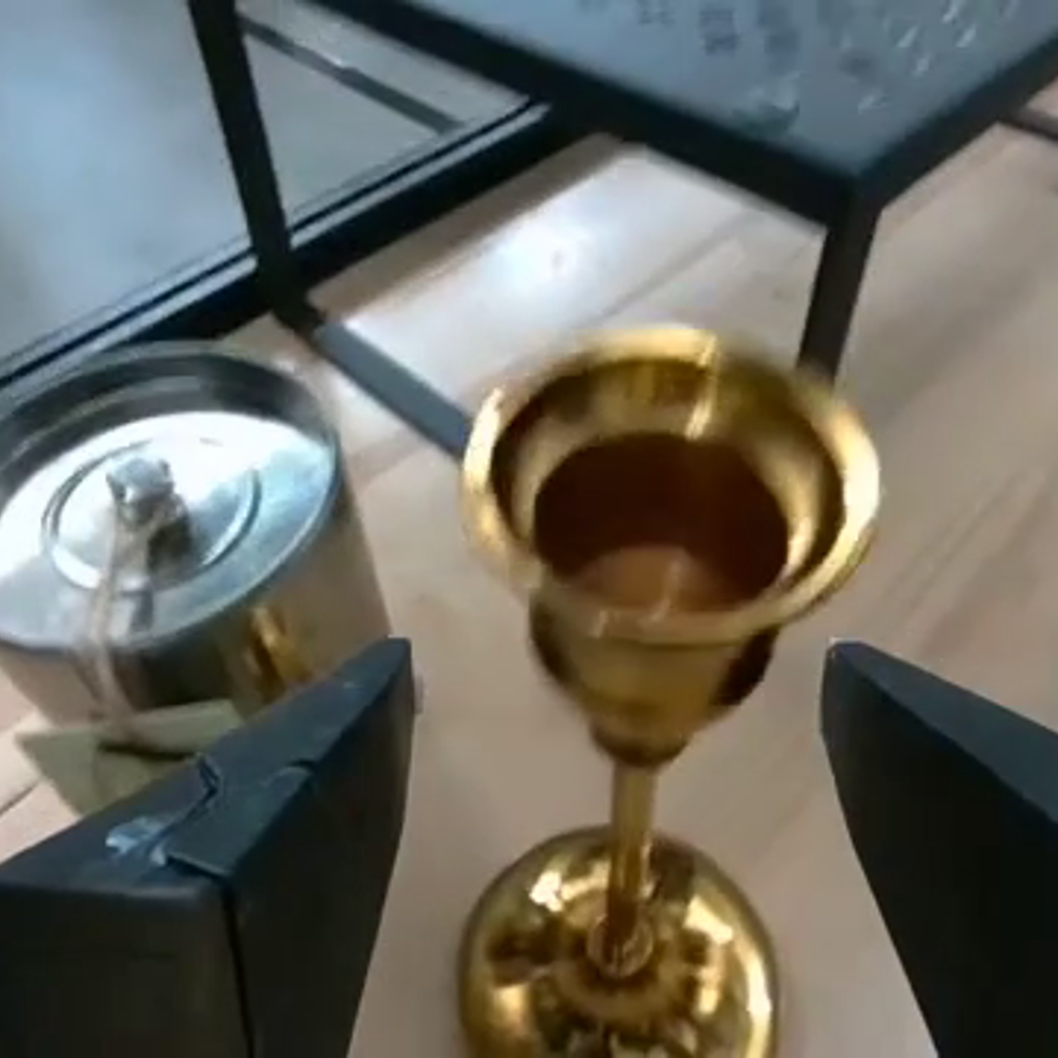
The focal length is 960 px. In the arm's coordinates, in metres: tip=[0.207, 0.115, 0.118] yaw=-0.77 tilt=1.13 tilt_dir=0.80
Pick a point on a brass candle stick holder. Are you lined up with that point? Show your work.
Brass candle stick holder: at (668, 465)
Going straight down, the gripper lands at: (624, 702)
Error right in the image ≈ 0.001 m
Error up in the image ≈ -0.003 m
Image right, in the arm's axes = (cos(yaw), sin(yaw)) = (cos(-0.77), sin(-0.77)) = (0.718, -0.696)
Image up, in the arm's axes = (-sin(yaw), cos(yaw)) = (0.696, 0.718)
Move = error right · image right + error up · image up = 0.001 · (0.718, -0.696) + (-0.003) · (0.696, 0.718) = (-0.001, -0.003) m
Goal = tip + move = (0.207, 0.115) + (-0.001, -0.003) = (0.206, 0.112) m
Distance to move = √((-0.001)² + (-0.003)²) = 0.003 m
Lined up (within 0.02 m)? 0.003 < 0.02, so yes
